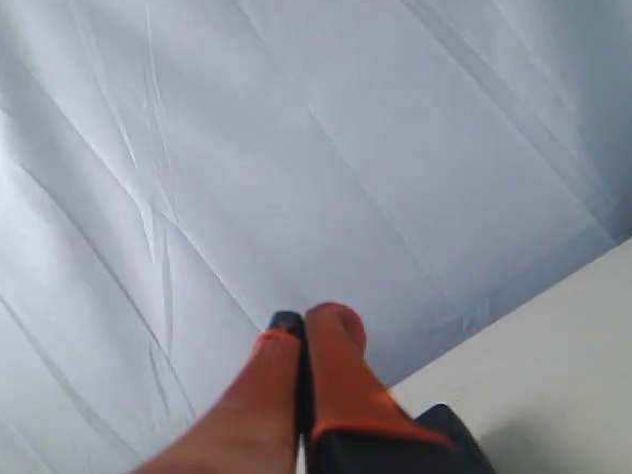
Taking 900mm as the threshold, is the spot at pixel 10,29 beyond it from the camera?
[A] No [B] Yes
[A] No
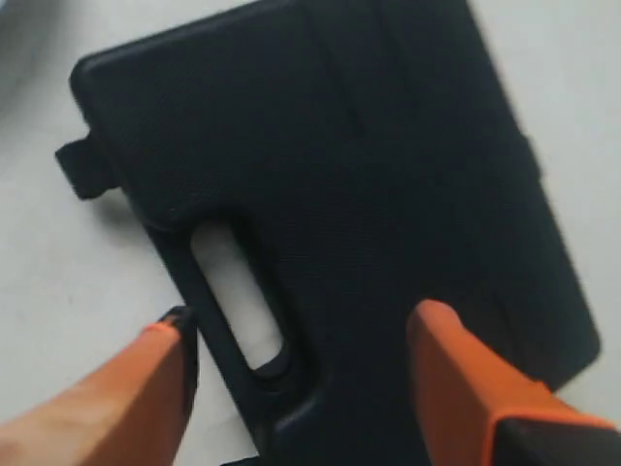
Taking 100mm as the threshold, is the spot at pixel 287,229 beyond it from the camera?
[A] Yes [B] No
[A] Yes
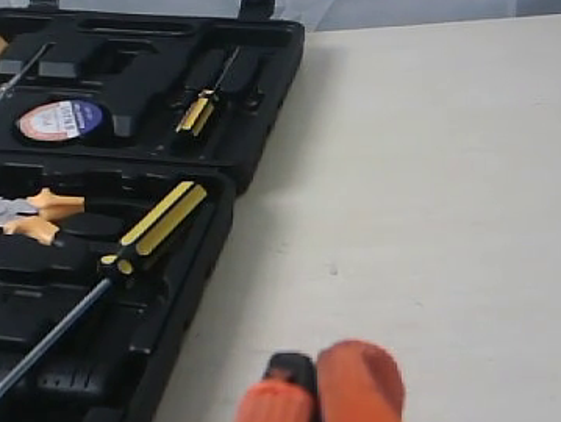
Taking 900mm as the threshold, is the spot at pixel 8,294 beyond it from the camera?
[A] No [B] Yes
[A] No
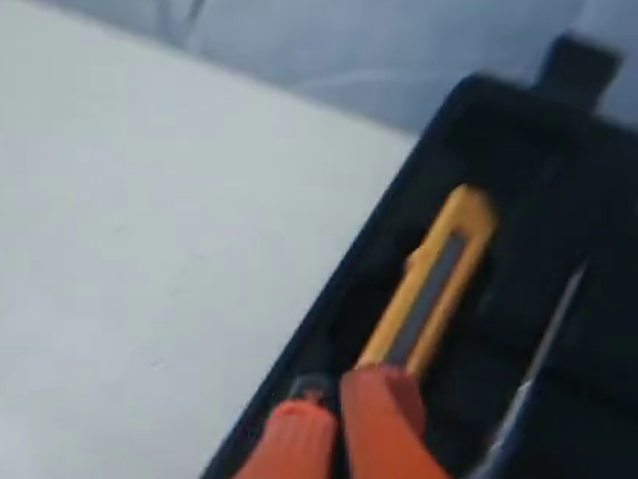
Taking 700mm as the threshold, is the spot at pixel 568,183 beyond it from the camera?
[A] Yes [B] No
[B] No
